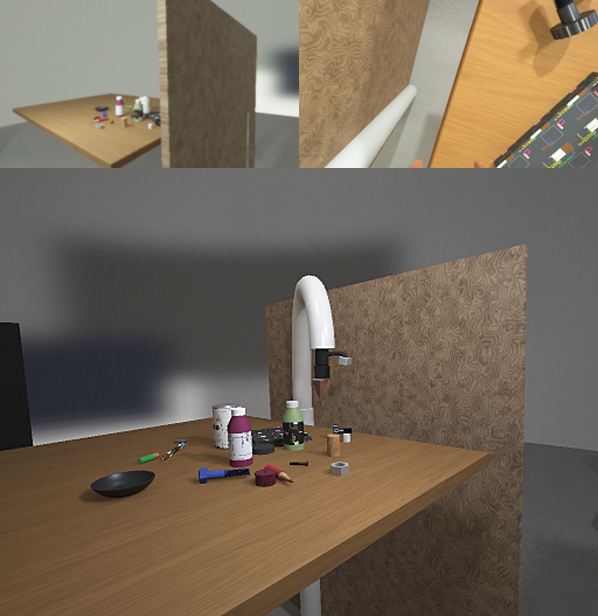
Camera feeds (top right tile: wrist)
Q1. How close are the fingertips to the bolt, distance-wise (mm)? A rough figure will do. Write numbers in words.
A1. one hundred seventy-three millimetres

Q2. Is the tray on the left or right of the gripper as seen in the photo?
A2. right

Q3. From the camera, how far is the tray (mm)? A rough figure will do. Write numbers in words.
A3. two hundred twelve millimetres

